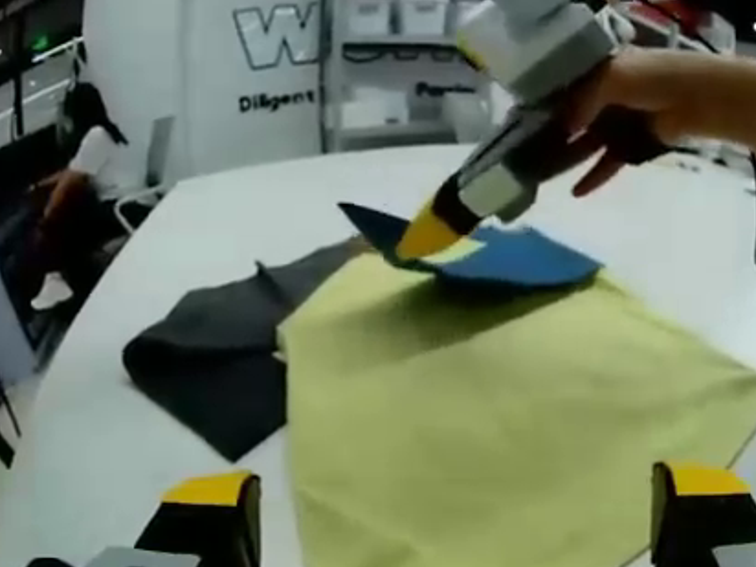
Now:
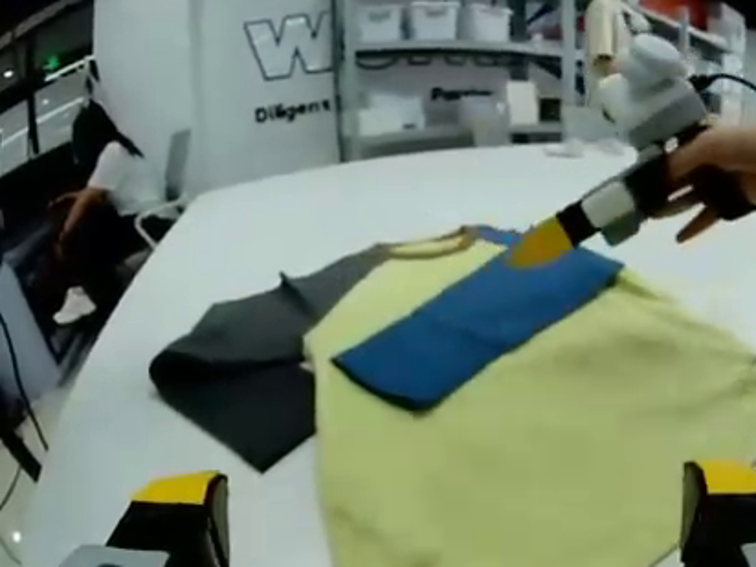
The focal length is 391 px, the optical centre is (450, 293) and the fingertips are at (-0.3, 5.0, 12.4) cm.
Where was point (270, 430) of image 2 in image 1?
[242, 419]
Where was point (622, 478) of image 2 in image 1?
[592, 477]
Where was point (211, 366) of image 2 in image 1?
[185, 353]
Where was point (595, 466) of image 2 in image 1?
[564, 464]
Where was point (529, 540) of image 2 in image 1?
[500, 536]
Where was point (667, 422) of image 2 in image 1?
[636, 423]
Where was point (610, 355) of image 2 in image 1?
[579, 352]
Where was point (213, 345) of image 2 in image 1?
[187, 333]
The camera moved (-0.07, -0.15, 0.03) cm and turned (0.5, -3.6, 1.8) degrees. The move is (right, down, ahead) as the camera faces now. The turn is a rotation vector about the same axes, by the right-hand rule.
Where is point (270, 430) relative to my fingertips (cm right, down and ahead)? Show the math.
In image 1: (242, 419)
Lens distortion: too large to triangulate
Depth ~ 22.9 cm
Right of the camera ~ -12.0 cm
Down from the camera ~ 9.1 cm
Offset = (right, down, depth) - fingertips = (-12.0, 9.1, 22.9) - (-0.3, 5.0, 12.4) = (-11.7, 4.1, 10.5) cm
Between the fingers? no
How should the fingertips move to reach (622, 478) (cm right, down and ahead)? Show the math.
In image 1: (592, 477)
Lens distortion: too large to triangulate
Depth ~ 19.0 cm
Right of the camera ~ 9.9 cm
Down from the camera ~ 10.6 cm
Offset = (right, down, depth) - fingertips = (9.9, 10.6, 19.0) - (-0.3, 5.0, 12.4) = (10.2, 5.6, 6.6) cm
Between the fingers? no
